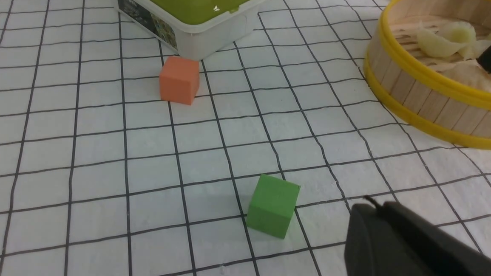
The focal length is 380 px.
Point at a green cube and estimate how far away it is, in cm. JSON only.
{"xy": [272, 205], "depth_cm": 30.4}
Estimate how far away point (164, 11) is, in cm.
45.2
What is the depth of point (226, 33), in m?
0.49
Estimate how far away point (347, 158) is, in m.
0.39
